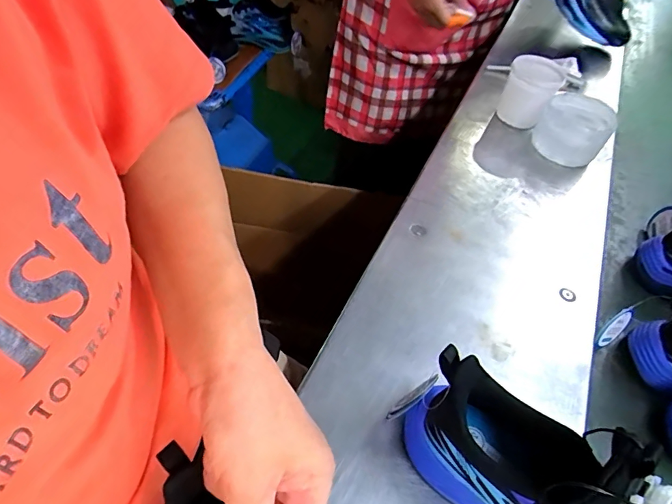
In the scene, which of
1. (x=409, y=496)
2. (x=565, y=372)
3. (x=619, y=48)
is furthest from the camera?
(x=619, y=48)

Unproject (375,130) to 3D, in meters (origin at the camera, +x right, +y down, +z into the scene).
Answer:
(0.093, -0.283, 1.013)

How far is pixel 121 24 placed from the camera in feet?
0.664

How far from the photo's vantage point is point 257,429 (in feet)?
0.647

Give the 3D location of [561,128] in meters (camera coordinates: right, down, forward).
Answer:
(0.319, -0.175, 0.613)

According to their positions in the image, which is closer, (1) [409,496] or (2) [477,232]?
(1) [409,496]

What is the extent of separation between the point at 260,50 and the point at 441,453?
97.2 cm

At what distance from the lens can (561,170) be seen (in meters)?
0.614

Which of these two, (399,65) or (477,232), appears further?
(399,65)

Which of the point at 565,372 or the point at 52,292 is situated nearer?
the point at 52,292

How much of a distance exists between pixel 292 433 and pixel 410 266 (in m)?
0.292

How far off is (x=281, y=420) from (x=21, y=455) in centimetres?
10.2

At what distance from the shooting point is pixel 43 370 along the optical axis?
161mm

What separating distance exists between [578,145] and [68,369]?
0.631 meters

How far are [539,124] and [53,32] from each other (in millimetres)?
637

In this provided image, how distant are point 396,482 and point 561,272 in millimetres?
297

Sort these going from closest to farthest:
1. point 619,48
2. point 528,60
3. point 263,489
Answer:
point 263,489, point 528,60, point 619,48

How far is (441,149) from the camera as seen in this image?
61.6 centimetres

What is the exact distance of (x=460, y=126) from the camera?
2.133 ft

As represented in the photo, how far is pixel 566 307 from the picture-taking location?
1.537 ft

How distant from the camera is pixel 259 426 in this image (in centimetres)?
19.8

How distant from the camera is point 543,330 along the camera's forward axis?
1.448 feet

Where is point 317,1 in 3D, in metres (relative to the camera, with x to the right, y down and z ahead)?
(-0.067, -0.890, 1.539)
